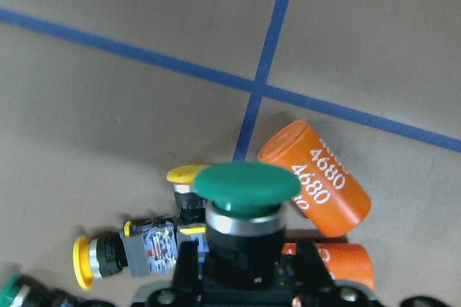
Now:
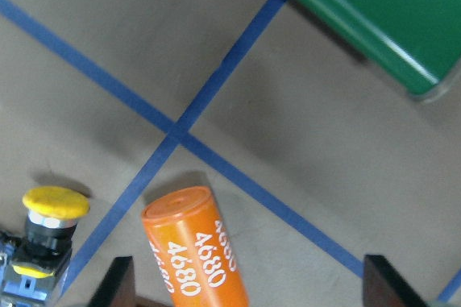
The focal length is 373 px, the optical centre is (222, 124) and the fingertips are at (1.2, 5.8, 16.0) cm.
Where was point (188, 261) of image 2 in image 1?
[312, 175]
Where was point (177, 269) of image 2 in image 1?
[306, 185]
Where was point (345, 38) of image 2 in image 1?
out of view
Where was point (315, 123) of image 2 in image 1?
[365, 36]
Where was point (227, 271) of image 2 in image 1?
[344, 175]
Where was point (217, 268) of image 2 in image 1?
[336, 174]
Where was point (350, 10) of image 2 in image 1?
out of view
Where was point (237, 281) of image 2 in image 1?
[354, 181]
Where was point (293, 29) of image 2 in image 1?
out of view
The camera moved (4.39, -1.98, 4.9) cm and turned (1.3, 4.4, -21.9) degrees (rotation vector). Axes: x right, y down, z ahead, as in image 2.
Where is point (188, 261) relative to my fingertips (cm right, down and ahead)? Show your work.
Match in image 1: (312, 175)
Lens distortion: small
Corrected for the turn = (312, 175) rotated by (-1.3, -4.4, 21.9) degrees = (256, 207)
Disparity in x = 256 - 188 = 68 px
Pixels from centre = 256 - 222 = 34 px
Depth = (focal length × move right - pixels from centre × move ahead) / disparity = (373 × 4.39 - 34 × 4.9) / 68 = (1637.47 - 166.6) / 68 = 1470.87 / 68 = 21.6 cm
Right of the camera = (x - centre x) × depth / focal length = (188 - 222) × 21.6 / 373 = -2.0 cm
Down from the camera = (y - centre y) × depth / focal length = (261 - 124) × 21.6 / 373 = 7.9 cm
From the fingertips = (right, down, depth) - fingertips = (-2.0, 7.9, 21.6) - (1.2, 5.8, 16.0) = (-3.2, 2.1, 5.6) cm
Is that point where the fingertips would close? no
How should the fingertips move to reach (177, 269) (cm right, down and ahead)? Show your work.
Match in image 1: (306, 185)
Lens distortion: small
Corrected for the turn = (306, 185) rotated by (-1.3, -4.4, 21.9) degrees = (247, 214)
Disparity in x = 247 - 177 = 70 px
Pixels from centre = 247 - 222 = 25 px
Depth = (focal length × move right - pixels from centre × move ahead) / disparity = (373 × 4.39 - 25 × 4.9) / 70 = (1637.47 - 122.5) / 70 = 1514.97 / 70 = 21.6 cm
Right of the camera = (x - centre x) × depth / focal length = (177 - 222) × 21.6 / 373 = -2.6 cm
Down from the camera = (y - centre y) × depth / focal length = (269 - 124) × 21.6 / 373 = 8.4 cm
From the fingertips = (right, down, depth) - fingertips = (-2.6, 8.4, 21.6) - (1.2, 5.8, 16.0) = (-3.8, 2.6, 5.6) cm
Is that point where the fingertips would close? no
